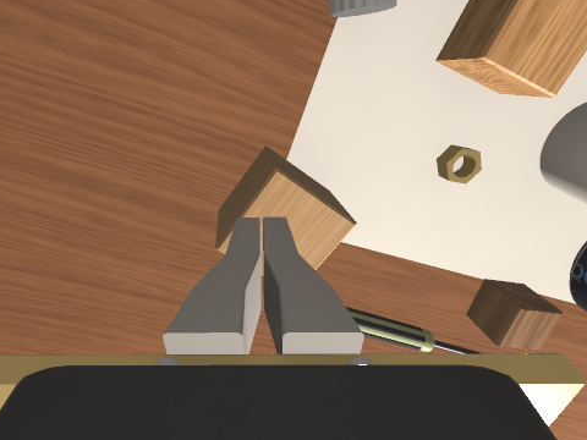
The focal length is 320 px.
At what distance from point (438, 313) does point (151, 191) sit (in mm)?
182

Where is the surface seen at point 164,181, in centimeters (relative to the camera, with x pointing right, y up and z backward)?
(-6.2, 1.9, -14.8)

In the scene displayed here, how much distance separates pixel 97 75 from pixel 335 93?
103 mm

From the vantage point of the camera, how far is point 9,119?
12.3cm

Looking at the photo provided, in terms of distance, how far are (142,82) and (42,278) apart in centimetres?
11.5

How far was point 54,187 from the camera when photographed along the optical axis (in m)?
0.139

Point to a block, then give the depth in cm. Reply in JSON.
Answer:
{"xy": [286, 201], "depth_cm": 12.0}

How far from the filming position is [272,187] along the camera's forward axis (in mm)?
117

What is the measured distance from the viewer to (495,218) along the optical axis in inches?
7.49

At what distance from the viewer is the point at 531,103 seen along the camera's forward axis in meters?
0.165

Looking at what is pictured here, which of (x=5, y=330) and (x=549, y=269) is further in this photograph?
(x=549, y=269)

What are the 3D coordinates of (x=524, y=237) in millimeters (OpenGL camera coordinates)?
(126, -9, -199)

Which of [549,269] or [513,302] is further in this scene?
[549,269]

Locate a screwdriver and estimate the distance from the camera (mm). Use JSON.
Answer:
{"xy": [400, 333], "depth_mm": 198}

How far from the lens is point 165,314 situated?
0.179m

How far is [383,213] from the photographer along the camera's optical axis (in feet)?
0.578

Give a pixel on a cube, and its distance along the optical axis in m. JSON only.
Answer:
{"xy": [513, 314], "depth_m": 0.187}

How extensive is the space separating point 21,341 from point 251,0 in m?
0.213

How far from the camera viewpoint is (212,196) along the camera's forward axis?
0.155 metres

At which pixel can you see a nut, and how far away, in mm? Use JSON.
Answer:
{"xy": [466, 168], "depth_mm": 169}
